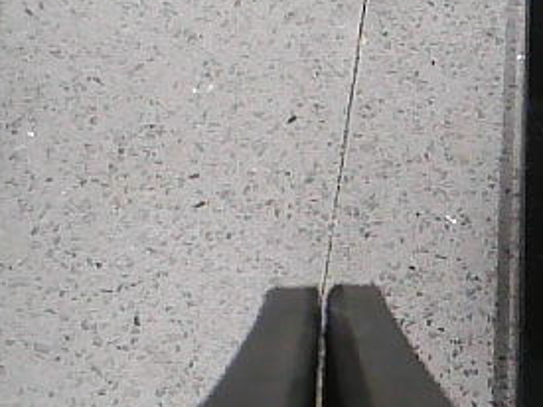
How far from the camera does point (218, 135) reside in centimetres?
34.6

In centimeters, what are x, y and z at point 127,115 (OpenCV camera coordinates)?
(-5.1, -3.1, 35.0)

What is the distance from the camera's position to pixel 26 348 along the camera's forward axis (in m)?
0.310

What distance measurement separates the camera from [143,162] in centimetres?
34.0

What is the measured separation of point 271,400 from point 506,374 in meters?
0.225

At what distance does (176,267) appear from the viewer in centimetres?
32.2

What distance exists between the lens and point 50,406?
0.301 metres

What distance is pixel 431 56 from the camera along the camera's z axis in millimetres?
360

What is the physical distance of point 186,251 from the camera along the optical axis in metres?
0.324

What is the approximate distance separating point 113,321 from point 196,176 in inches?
2.22

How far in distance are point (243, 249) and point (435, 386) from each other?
9.12 inches

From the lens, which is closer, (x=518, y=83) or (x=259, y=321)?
(x=259, y=321)

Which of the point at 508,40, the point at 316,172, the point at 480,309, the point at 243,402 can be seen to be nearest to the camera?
the point at 243,402

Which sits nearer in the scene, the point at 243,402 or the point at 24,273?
the point at 243,402

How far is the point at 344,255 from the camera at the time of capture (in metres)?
0.322

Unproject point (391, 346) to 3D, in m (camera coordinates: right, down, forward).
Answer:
(0.012, 0.015, 0.101)

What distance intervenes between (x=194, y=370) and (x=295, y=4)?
0.148m

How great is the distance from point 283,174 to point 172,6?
86 mm

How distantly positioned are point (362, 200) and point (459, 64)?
0.069m

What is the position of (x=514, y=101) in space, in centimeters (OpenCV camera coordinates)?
(8.8, -3.7, 34.9)

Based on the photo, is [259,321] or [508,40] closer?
[259,321]

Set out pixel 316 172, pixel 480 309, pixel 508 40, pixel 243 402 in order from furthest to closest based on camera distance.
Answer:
1. pixel 508 40
2. pixel 316 172
3. pixel 480 309
4. pixel 243 402

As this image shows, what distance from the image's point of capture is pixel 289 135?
0.345 meters
